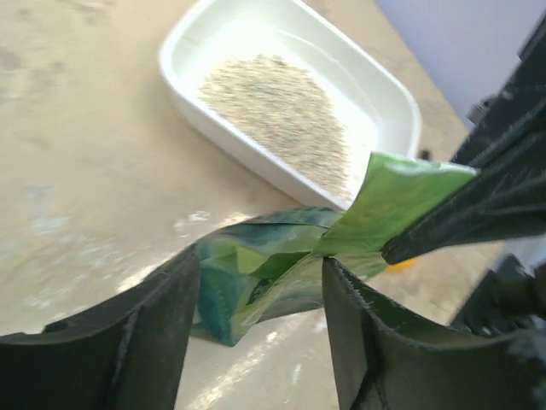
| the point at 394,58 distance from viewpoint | 697 millimeters |
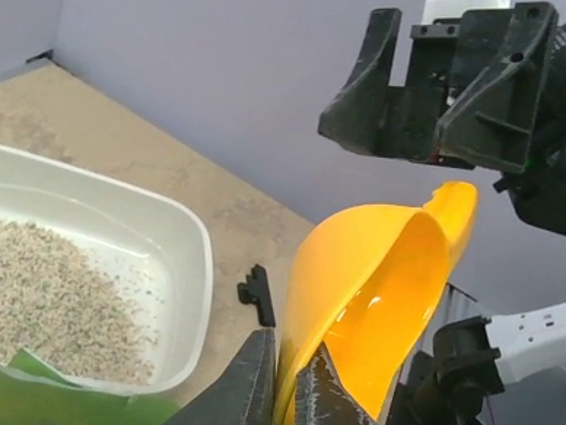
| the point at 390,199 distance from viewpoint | 891 millimeters |
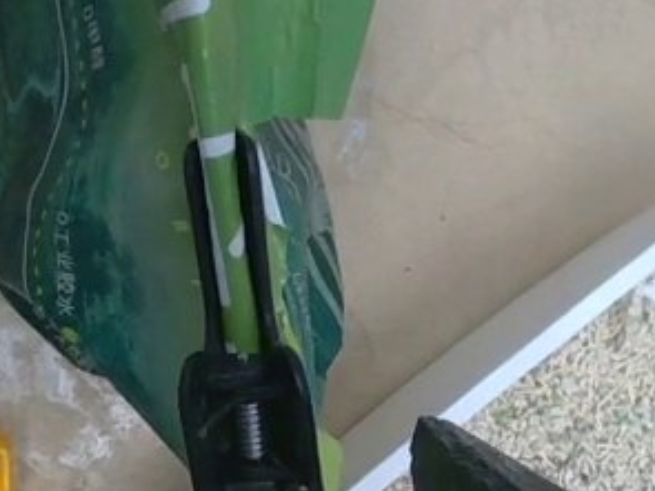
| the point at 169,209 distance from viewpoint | 179 millimeters |
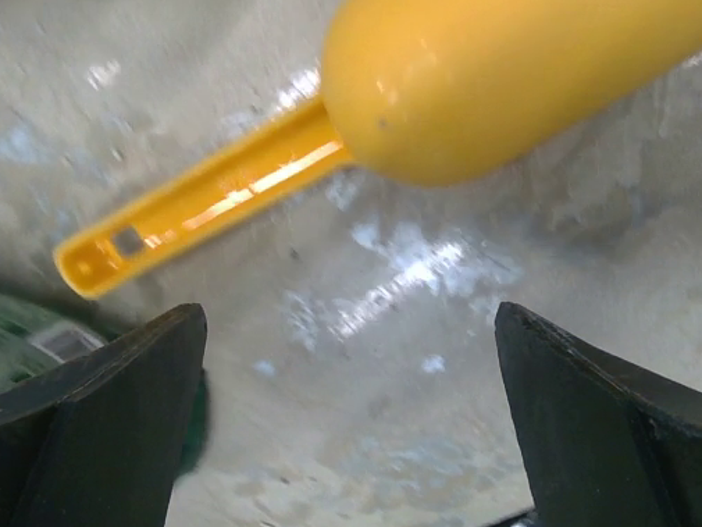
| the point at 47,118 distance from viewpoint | 206 millimeters |
